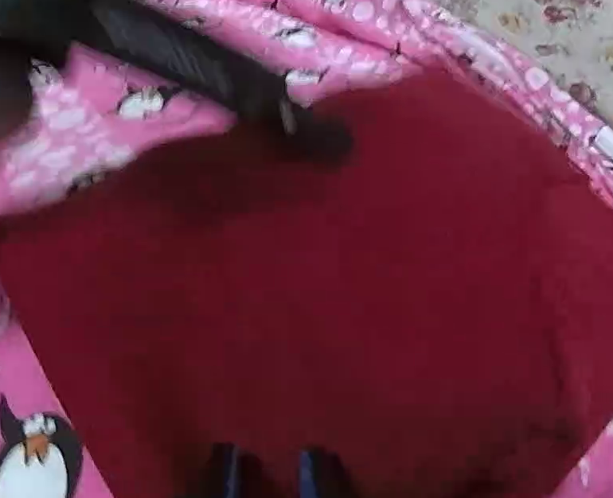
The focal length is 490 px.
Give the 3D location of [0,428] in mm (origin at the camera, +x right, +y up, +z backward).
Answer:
(-103, -57, -133)

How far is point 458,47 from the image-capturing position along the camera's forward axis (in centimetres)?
40.2

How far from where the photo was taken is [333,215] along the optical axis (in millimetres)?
181

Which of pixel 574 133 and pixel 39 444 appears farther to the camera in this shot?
pixel 574 133

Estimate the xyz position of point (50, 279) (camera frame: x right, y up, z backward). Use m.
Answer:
(-0.090, -0.008, -0.156)

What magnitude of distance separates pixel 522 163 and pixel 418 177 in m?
0.057

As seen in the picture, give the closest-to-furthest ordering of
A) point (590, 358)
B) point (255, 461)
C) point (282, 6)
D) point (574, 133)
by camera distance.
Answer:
1. point (255, 461)
2. point (590, 358)
3. point (574, 133)
4. point (282, 6)

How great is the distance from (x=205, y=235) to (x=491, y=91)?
0.334 m

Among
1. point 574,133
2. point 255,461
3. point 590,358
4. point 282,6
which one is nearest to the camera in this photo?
point 255,461

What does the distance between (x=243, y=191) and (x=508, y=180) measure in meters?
0.112

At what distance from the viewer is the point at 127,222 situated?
0.175m

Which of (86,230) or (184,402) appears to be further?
(86,230)

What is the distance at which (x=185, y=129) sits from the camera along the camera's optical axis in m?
0.266

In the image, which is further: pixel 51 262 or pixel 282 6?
pixel 282 6

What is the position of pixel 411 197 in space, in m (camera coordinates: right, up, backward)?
(0.041, 0.021, -0.188)

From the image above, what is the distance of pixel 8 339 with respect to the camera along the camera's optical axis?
156mm

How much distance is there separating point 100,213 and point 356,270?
9.9cm

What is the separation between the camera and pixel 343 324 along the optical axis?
15.0 centimetres

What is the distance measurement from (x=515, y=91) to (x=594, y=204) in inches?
8.75

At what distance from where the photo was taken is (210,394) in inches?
5.23

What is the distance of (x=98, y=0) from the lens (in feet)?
0.370

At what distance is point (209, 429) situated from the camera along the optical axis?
12.6 centimetres

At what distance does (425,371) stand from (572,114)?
32.1 centimetres
